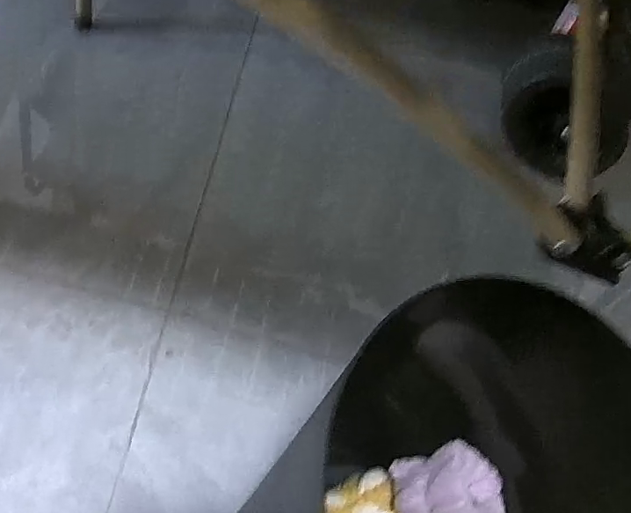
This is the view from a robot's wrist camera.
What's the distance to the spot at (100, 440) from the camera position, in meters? 0.477 m
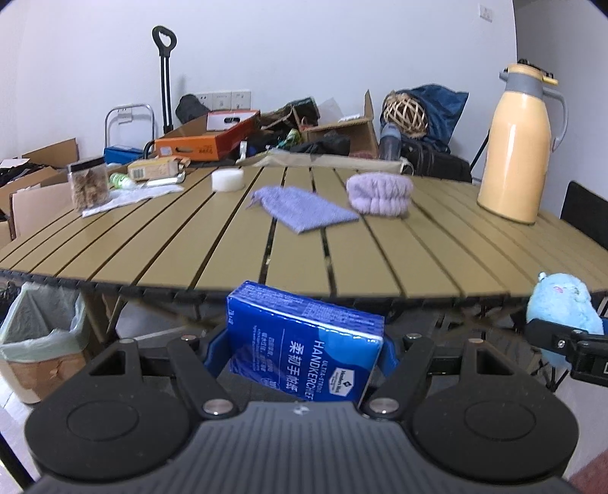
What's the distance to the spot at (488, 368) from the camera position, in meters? 0.079 m
